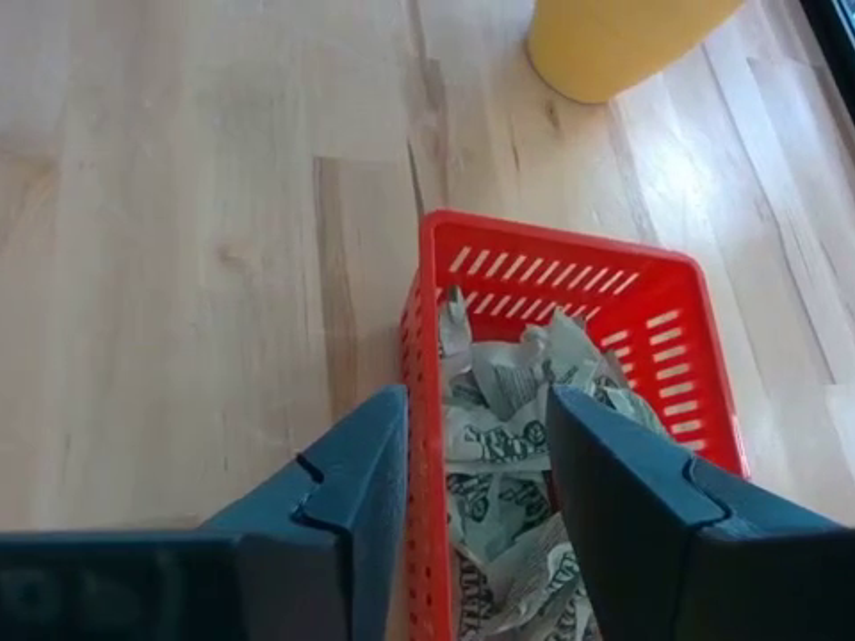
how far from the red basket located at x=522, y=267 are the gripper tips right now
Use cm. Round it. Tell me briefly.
10 cm from the fingertips.
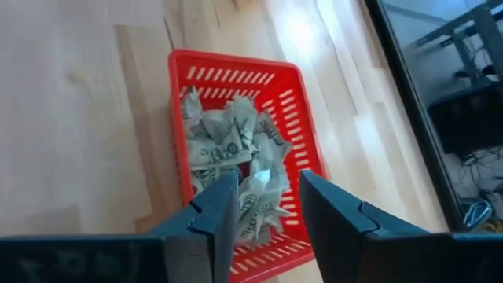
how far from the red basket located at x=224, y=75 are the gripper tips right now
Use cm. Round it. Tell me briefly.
12 cm from the fingertips.
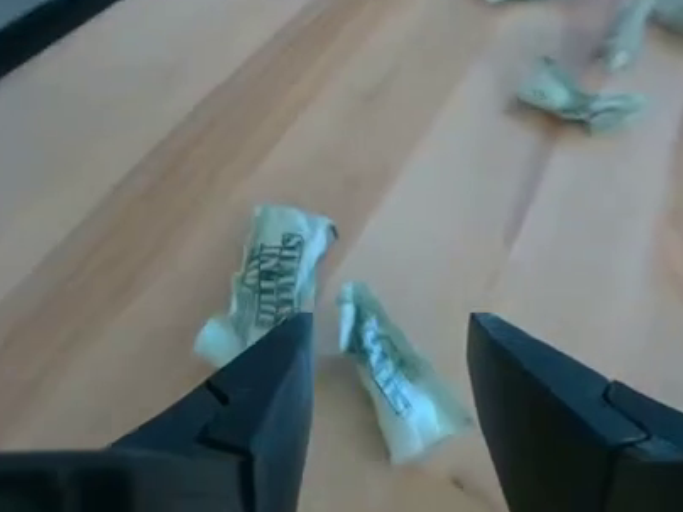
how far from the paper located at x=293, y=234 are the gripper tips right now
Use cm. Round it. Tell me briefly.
7 cm from the fingertips.
